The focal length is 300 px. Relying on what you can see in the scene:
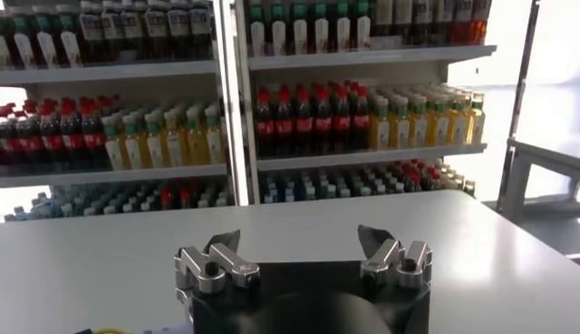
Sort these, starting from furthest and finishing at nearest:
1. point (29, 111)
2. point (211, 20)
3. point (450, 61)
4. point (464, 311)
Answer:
1. point (450, 61)
2. point (29, 111)
3. point (211, 20)
4. point (464, 311)

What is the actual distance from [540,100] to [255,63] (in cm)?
171.0

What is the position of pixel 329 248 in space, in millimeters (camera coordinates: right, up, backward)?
(53, -115, -446)

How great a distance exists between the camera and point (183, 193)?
1151 mm

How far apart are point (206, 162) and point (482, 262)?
3.061ft

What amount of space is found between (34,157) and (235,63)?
0.811m

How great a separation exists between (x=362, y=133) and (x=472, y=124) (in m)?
0.413

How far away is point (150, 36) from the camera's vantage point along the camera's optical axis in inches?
39.69

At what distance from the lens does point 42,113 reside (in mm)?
1058

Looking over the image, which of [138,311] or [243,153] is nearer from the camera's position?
[138,311]

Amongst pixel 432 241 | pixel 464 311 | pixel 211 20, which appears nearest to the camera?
pixel 464 311

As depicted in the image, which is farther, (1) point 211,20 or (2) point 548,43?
(2) point 548,43

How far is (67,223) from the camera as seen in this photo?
1.825 ft

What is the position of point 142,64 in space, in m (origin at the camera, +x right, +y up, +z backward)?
(-0.503, 0.352, -0.996)

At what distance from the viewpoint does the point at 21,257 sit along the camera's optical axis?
462 mm

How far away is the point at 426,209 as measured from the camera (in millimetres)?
543

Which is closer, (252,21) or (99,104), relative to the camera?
(252,21)

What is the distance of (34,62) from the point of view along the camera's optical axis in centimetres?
100.8

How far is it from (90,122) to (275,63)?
2.222 feet

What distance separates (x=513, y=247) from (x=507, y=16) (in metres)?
1.523

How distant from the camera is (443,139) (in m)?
1.134

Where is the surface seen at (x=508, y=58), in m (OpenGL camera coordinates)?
(1.103, 0.573, -1.524)

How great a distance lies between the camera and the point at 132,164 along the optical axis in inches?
42.99
